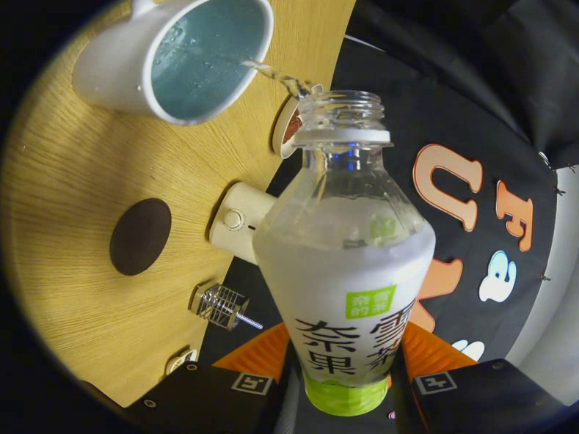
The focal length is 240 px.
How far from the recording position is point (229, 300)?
0.49m

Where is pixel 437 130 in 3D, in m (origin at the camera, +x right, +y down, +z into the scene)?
(0.497, -0.358, 0.674)

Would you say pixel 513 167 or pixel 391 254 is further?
pixel 513 167

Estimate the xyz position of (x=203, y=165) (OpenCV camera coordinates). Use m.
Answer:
(-0.121, -0.079, 0.311)

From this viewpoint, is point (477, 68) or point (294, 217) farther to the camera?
point (477, 68)

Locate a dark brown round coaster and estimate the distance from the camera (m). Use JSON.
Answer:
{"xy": [141, 236], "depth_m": 0.235}

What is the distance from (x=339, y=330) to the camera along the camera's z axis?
2.80 inches

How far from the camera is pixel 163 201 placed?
0.26 metres

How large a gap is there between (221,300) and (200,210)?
0.23 m

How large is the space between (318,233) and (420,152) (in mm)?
759

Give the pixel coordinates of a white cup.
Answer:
(175,56)

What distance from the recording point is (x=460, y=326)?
591 mm

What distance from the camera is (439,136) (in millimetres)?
672

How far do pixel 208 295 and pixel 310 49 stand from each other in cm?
57.8

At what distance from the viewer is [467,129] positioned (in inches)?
26.73

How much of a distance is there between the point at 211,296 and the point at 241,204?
0.23 metres

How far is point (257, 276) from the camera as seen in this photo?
2.019ft

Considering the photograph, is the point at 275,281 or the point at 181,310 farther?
the point at 181,310

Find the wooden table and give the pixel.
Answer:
[70,185]

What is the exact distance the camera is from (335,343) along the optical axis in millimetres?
76

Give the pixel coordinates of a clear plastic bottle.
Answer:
[344,265]
